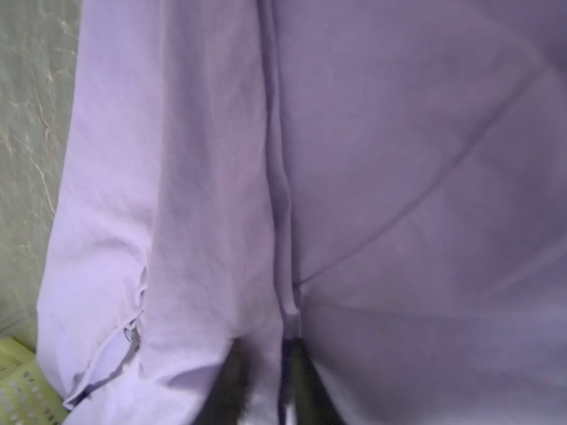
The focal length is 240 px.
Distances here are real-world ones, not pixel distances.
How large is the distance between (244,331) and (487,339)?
0.08 m

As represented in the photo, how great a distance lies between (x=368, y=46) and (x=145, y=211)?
4.66 inches

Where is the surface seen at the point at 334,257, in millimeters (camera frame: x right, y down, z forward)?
(19, 16, 92)

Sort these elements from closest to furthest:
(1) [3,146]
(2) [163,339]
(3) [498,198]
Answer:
(3) [498,198], (2) [163,339], (1) [3,146]

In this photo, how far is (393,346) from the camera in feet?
0.30

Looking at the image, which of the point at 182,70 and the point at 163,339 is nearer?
the point at 182,70

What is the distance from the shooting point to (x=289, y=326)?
0.10 metres

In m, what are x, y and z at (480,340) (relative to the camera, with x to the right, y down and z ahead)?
(0.062, 0.038, 0.080)

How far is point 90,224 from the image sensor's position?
0.488ft

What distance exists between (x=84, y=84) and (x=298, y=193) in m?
0.13

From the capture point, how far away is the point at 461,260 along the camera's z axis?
75 mm

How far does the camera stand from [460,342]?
8.3 centimetres

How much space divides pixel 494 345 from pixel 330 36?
102 mm

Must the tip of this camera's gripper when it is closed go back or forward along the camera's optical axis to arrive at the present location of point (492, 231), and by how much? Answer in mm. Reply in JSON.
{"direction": "back", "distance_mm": 24}

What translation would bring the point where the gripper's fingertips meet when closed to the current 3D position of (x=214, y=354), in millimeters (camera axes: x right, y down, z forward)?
(-23, 7, 8)

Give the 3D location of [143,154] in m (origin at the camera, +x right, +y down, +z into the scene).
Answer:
(-0.069, -0.027, 0.112)

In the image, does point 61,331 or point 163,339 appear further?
point 61,331

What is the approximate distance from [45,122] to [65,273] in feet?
0.37

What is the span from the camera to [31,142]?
169 mm

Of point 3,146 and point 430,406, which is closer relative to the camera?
point 430,406

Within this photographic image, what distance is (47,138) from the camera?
0.515 ft

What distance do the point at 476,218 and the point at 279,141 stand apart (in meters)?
0.06

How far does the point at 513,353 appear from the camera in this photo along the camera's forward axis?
3.04 inches

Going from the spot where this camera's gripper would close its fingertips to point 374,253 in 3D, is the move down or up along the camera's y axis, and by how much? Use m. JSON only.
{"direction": "up", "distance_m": 0.037}

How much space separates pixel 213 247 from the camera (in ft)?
0.31

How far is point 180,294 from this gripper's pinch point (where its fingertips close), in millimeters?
42

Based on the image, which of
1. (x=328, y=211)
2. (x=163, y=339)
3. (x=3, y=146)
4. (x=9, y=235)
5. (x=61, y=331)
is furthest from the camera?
(x=9, y=235)
